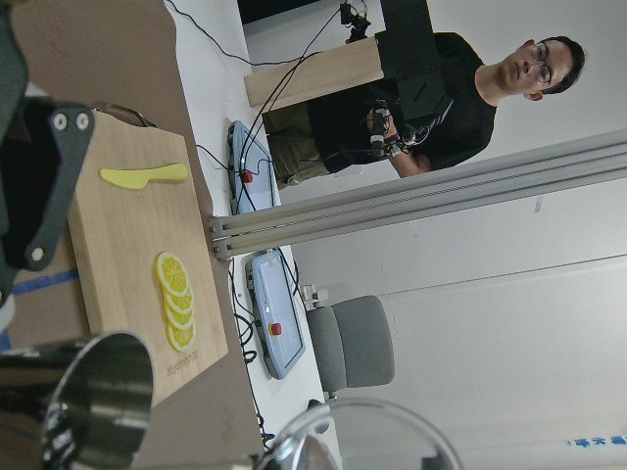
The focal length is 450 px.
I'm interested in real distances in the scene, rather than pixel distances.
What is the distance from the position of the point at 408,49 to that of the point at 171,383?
1.05m

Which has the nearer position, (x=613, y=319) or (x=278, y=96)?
(x=278, y=96)

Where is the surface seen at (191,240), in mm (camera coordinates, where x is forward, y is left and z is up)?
(629, 171, -10)

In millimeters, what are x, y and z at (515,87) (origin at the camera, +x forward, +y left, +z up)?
(1532, -680, 494)

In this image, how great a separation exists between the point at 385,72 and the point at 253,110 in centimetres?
40.1

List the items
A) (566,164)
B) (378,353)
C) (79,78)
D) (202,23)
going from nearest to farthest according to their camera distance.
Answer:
(79,78) < (566,164) < (202,23) < (378,353)

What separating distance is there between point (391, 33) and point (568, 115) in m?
1.55

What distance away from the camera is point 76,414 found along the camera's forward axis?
0.462 feet

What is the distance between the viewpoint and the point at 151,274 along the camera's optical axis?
529mm

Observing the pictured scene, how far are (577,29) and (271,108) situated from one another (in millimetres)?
1811

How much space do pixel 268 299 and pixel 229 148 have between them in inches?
15.18

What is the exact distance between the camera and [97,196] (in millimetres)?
469

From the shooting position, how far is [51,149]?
5.73 inches

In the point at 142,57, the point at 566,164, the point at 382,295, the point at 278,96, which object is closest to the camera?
the point at 566,164

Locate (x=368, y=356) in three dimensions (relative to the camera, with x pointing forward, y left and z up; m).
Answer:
(2.247, -0.269, -0.613)

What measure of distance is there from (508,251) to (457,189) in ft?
6.61

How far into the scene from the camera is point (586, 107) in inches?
90.54

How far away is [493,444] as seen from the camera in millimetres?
2572

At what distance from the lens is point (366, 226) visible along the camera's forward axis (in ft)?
2.16

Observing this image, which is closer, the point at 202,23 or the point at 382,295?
the point at 202,23

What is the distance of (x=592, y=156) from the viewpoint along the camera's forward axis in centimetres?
58.0

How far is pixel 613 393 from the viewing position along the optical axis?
2.40 m

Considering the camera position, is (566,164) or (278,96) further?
(278,96)
